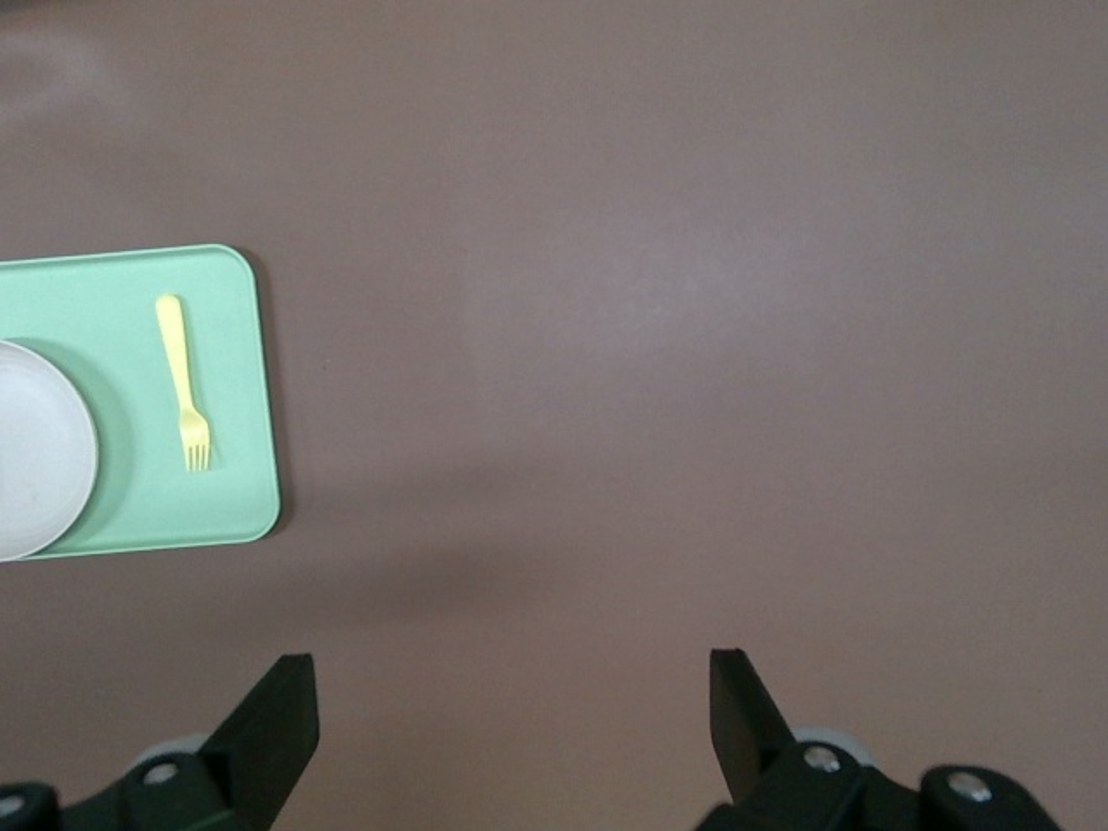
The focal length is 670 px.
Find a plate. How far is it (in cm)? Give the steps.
Location: (47, 433)
Endpoints: (48, 362), (48, 544)
Span in the image = 544 - 362 = 182 px
Physical span: about 16.4 cm
Depth = focal length * physical span / span in the image = 670 * 16.4 / 182 = 60.4 cm
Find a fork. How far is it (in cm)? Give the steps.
Location: (170, 319)
Endpoints: (168, 294), (201, 469)
Span in the image = sqrt((201 - 168)^2 + (469 - 294)^2) = 178 px
Physical span: about 15.8 cm
Depth = focal length * physical span / span in the image = 670 * 15.8 / 178 = 59.5 cm
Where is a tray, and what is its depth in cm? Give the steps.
Location: (78, 310)
Endpoints: (121, 253), (154, 547)
Span in the image = sqrt((154 - 121)^2 + (547 - 253)^2) = 296 px
Physical span: about 26.6 cm
Depth = focal length * physical span / span in the image = 670 * 26.6 / 296 = 60.2 cm
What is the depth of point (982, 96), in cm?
57.0
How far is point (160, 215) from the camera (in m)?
0.585
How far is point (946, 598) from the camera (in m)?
0.609
